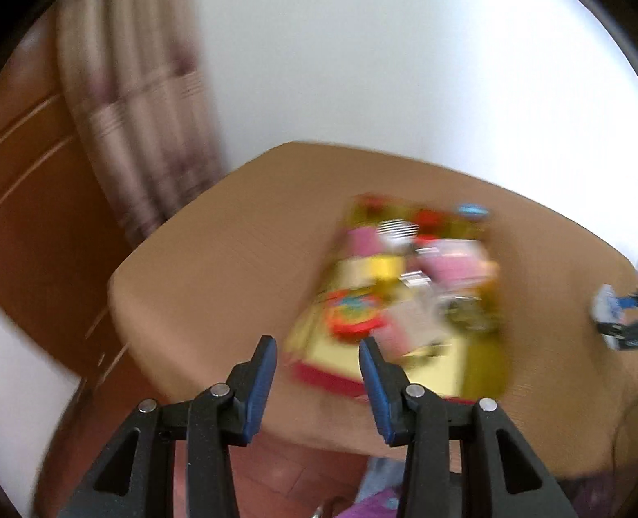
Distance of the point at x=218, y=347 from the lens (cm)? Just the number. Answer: 22.8
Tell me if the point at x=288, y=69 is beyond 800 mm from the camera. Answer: no
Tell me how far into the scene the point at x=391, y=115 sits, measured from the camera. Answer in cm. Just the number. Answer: 49.0
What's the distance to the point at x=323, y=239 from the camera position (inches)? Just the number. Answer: 13.3
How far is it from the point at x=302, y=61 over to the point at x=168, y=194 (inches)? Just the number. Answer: 22.6
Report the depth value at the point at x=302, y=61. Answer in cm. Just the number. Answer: 46.8
